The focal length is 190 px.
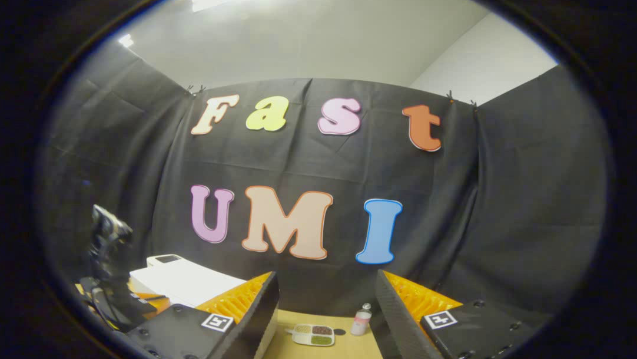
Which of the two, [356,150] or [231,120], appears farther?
[231,120]

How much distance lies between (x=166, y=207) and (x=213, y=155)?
447mm

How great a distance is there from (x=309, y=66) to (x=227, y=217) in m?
1.791

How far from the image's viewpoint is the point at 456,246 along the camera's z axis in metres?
0.611

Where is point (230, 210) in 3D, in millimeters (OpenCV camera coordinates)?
(-390, 146, 756)

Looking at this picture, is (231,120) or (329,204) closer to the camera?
(329,204)

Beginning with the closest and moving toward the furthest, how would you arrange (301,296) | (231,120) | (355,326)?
1. (355,326)
2. (301,296)
3. (231,120)

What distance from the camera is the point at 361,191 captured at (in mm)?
718

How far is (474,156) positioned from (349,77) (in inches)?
65.64

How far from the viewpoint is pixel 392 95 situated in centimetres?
79.4

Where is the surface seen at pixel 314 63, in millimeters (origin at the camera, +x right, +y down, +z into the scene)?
(-62, -1359, 1598)

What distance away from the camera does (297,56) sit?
4.864ft

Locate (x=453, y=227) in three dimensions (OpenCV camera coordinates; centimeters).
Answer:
(58.9, 22.4, 64.3)

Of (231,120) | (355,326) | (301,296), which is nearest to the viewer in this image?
(355,326)

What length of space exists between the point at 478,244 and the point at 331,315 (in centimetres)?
73.4

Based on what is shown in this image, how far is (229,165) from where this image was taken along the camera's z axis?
31.60 inches

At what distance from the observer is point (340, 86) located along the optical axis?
0.832 meters

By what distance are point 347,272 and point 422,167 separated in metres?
0.592

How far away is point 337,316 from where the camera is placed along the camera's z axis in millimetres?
630

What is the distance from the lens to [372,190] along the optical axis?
715 mm

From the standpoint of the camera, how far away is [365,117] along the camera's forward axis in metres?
0.777

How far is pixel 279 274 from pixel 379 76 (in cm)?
220.3
